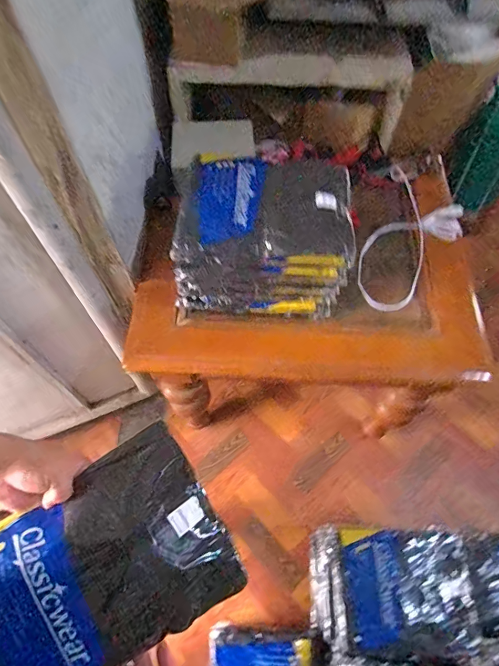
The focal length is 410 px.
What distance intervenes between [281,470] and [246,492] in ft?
0.41

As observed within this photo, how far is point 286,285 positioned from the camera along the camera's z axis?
27.89 inches

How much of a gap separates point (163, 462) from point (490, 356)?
139.7 cm

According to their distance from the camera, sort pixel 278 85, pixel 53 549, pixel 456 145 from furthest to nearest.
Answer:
pixel 456 145
pixel 278 85
pixel 53 549

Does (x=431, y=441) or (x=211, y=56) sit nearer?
(x=211, y=56)

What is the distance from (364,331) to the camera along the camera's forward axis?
817 millimetres

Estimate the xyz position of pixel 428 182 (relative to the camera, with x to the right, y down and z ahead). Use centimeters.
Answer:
(41.4, -34.7, 95.5)

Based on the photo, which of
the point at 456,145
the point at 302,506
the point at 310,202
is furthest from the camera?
the point at 456,145

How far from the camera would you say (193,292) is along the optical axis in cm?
73.5

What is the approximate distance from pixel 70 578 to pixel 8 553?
70 mm

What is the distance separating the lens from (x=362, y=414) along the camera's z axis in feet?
4.16

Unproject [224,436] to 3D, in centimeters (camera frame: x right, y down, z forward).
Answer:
(-8.0, 32.6, 130.3)

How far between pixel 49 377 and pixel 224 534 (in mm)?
762

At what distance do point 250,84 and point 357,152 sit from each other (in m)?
0.29

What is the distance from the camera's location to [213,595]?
1.462 feet

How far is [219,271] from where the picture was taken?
26.98 inches

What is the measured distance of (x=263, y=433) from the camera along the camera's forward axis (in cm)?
130.2

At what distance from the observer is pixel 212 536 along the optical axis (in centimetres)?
44.7

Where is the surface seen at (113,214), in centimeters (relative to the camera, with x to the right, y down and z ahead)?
(-22.4, -19.4, 68.1)

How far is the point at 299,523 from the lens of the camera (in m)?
1.15

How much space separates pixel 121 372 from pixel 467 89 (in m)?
1.56

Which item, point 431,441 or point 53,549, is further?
point 431,441

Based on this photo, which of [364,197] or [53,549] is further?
[364,197]
